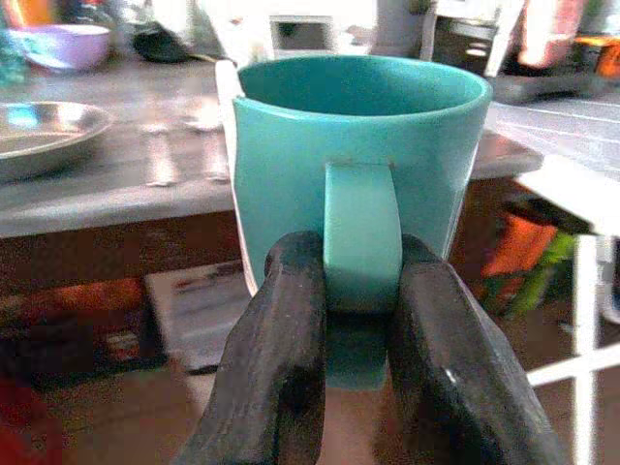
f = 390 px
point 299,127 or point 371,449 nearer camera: Point 299,127.
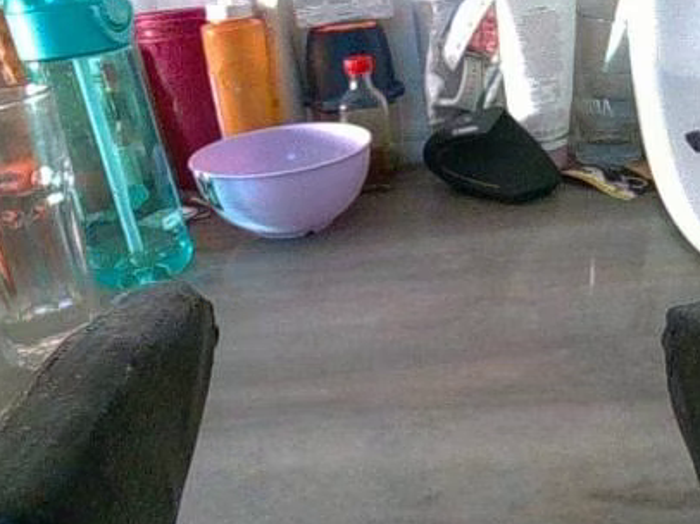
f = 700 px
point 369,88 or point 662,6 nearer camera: Point 662,6.
